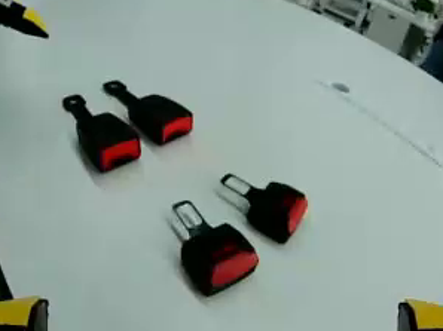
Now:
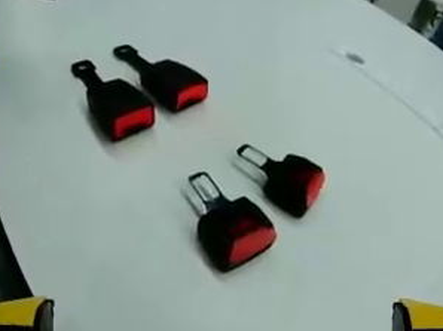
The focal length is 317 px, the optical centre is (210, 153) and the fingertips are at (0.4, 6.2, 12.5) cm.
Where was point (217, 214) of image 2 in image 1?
[200, 240]
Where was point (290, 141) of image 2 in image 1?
[274, 169]
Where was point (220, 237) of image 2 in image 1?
[202, 262]
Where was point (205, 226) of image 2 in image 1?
[188, 252]
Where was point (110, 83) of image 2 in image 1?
[99, 117]
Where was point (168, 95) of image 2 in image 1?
[154, 128]
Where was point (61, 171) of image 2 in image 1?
[51, 200]
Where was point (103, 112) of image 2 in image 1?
[92, 144]
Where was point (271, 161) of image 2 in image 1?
[254, 189]
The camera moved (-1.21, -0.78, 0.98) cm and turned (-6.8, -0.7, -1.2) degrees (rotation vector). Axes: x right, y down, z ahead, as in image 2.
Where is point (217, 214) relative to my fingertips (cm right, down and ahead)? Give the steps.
Same point in image 1: (200, 240)
Lens distortion: too large to triangulate
Depth by eye ≈ 24.7 cm
Right of the camera = (x - centre x) × depth / focal length = (217 - 210) × 24.7 / 317 = 0.5 cm
Down from the camera = (y - centre y) × depth / focal length = (214 - 153) × 24.7 / 317 = 4.8 cm
Offset = (right, down, depth) - fingertips = (0.5, 4.8, 24.7) - (0.4, 6.2, 12.5) = (0.1, -1.4, 12.2) cm
Between the fingers? no
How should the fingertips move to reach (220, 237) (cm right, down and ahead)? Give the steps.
Same point in image 1: (202, 262)
Lens distortion: small
With the camera's turn undone = (202, 262) rotated by (6.8, 0.7, 1.2) degrees = (204, 221)
Disparity in x = 204 - 220 = -16 px
Pixels from centre = 204 - 210 = -6 px
Depth = (focal length × move right - pixels from centre × move ahead) / disparity = (317 × (-1.21) - (-6) × 0.98) / (-16) = (-383.57 - (-5.88)) / (-16) = -377.69 / (-16) = 23.6 cm
Right of the camera ≈ 0.7 cm
Down from the camera ≈ 6.4 cm
Offset = (right, down, depth) - fingertips = (0.7, 6.4, 23.6) - (0.4, 6.2, 12.5) = (0.3, 0.2, 11.1) cm
Between the fingers? no
